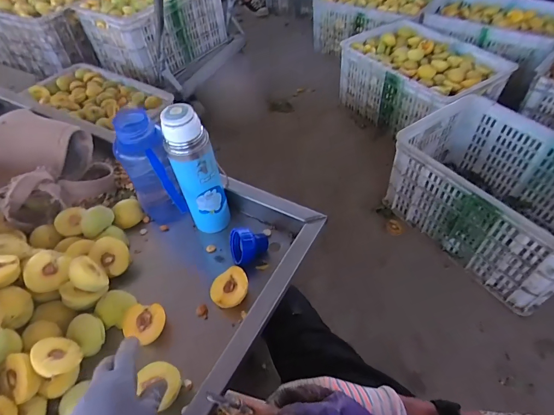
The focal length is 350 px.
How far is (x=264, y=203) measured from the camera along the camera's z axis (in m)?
0.626

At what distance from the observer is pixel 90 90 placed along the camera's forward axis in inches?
52.01

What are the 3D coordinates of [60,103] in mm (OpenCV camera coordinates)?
(-777, -373, 1246)

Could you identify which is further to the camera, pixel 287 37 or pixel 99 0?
pixel 287 37

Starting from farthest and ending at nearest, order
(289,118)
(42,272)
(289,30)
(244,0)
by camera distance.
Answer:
(244,0) → (289,30) → (289,118) → (42,272)

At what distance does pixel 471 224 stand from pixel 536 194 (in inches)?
19.25

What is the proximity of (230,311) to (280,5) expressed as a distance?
95.30 inches

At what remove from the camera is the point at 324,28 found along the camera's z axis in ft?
6.198

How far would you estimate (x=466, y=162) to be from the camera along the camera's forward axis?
1368mm

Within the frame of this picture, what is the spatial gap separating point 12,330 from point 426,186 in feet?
3.350

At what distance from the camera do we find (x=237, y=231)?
57.2cm

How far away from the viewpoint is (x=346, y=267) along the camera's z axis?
1328 mm

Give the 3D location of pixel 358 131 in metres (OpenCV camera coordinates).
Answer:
(0.376, -0.351, 1.612)

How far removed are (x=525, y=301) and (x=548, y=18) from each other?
4.590 ft

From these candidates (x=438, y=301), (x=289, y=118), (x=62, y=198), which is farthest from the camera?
(x=289, y=118)

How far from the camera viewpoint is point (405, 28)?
1494mm

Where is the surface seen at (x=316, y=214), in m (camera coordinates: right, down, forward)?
(0.066, 0.012, 0.579)

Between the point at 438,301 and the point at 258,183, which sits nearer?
the point at 438,301

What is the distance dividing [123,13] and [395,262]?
1.422 m

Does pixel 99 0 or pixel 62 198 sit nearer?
pixel 62 198

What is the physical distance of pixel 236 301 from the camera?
524mm

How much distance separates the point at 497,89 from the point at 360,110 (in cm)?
52.2

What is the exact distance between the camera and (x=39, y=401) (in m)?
0.446
